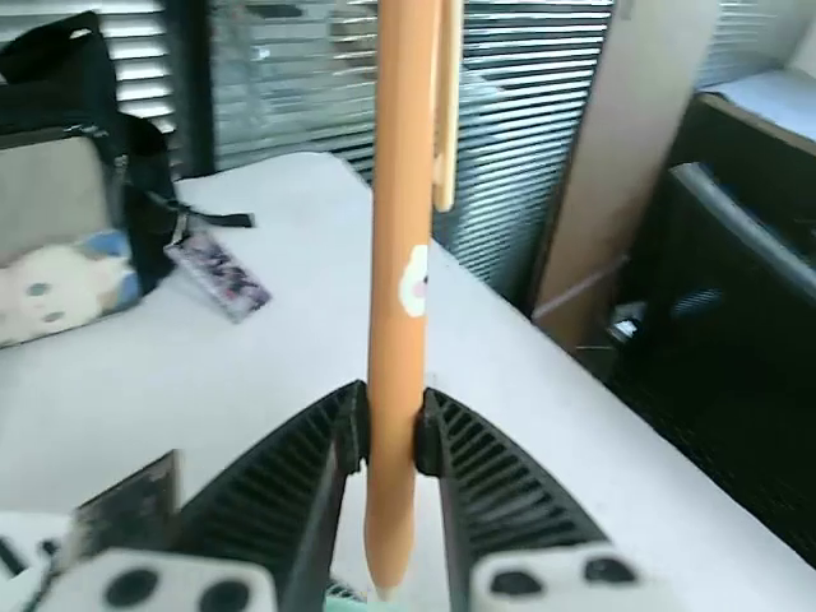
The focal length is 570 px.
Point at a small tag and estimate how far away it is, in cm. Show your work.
Pixel: (218, 273)
Edges: (183, 238), (256, 311)
Size in pixels = sqrt((256 - 183)^2 + (311 - 238)^2) = 103 px
True size ≈ 9.7 cm
Depth = focal length * true size / size in pixels = 570 * 9.7 / 103 = 53.7 cm
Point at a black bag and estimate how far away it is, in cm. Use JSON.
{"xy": [89, 140], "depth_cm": 41.6}
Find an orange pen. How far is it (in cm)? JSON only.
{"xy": [402, 255], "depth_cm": 12.1}
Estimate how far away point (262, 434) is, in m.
0.468
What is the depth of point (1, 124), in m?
0.374
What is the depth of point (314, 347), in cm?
54.4
